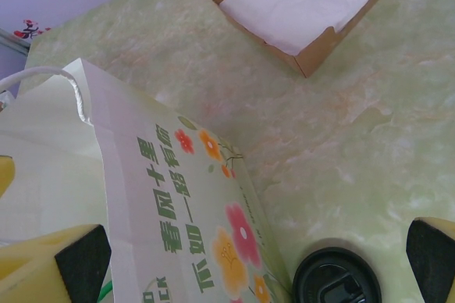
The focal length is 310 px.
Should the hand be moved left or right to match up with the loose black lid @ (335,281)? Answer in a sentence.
In the photo, the loose black lid @ (335,281) is found to the right of the gripper.

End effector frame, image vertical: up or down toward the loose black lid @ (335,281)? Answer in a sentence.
To point straight at the loose black lid @ (335,281), the robot's hand shifts in its camera picture down.

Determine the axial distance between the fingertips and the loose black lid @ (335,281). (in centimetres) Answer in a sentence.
Looking down the gripper's axis, the fingertips are behind the loose black lid @ (335,281) by 14.0cm.

